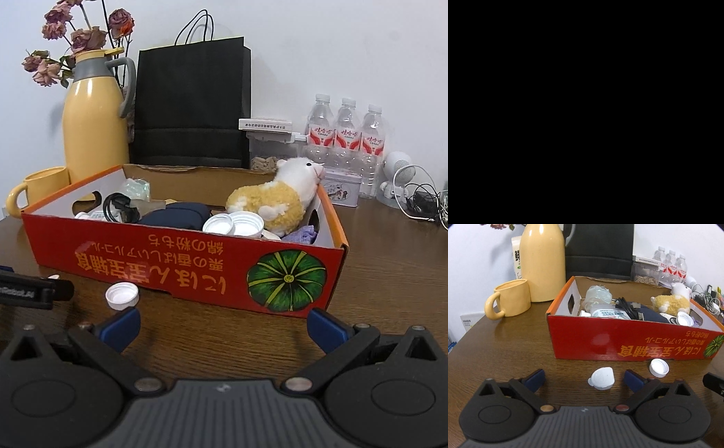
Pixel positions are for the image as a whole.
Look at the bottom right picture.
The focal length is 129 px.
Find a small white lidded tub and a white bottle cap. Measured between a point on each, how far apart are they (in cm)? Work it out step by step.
Small white lidded tub: pixel (601, 378), depth: about 14.1 cm
White bottle cap: pixel (659, 367), depth: about 15.6 cm
Offset across the image: about 8.6 cm
Depth offset = 15.6 - 14.1 = 1.5 cm
Distance = sqrt(offset across the image^2 + depth offset^2) = sqrt(8.6^2 + 1.5^2) = 8.7 cm
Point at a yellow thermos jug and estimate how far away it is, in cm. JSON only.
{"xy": [543, 263], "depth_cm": 28.5}
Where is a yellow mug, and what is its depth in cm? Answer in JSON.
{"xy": [511, 301], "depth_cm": 26.5}
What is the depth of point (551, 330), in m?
0.15
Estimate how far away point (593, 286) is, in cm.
26.6
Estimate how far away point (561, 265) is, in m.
0.32
